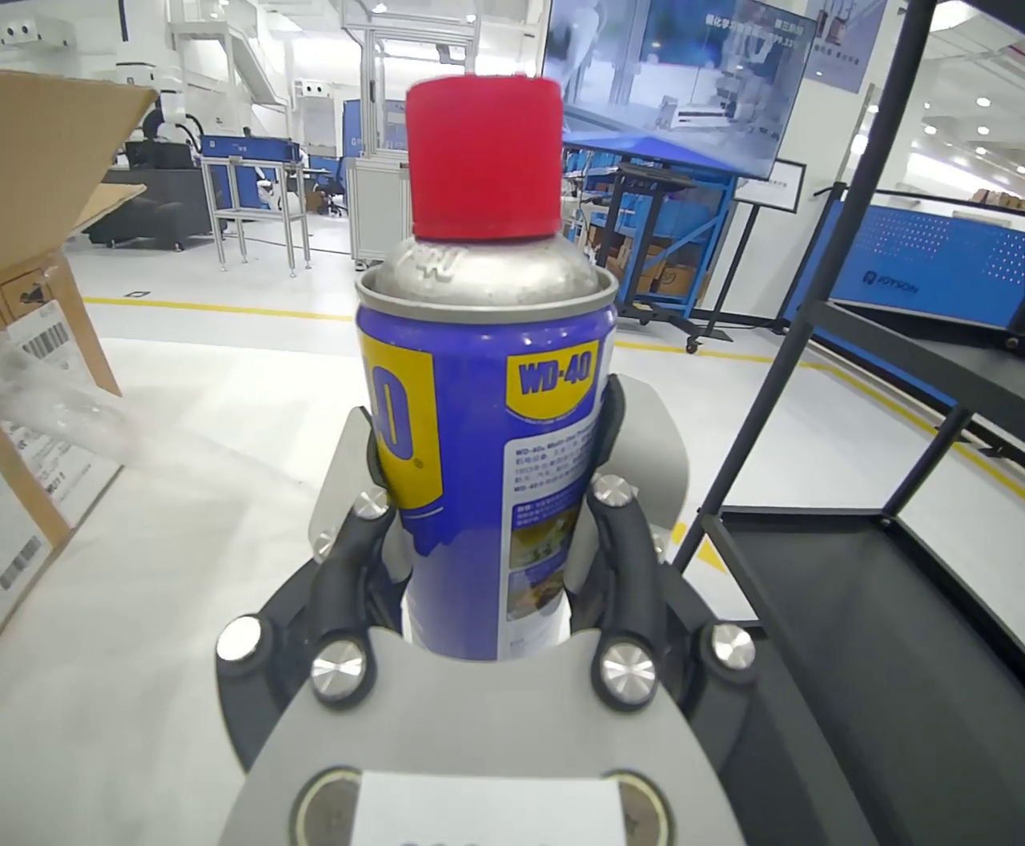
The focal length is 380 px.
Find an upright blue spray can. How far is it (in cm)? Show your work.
Location: (480, 449)
Edges: (364, 366), (609, 370)
Span in the image = sqrt((609 - 364)^2 + (370 - 366)^2) = 245 px
Actual span: about 5.5 cm
Distance = focal length * actual span / span in the image = 380 * 5.5 / 245 = 8.5 cm
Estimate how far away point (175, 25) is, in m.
3.717
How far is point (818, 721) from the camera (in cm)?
37.0
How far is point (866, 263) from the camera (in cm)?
215.3
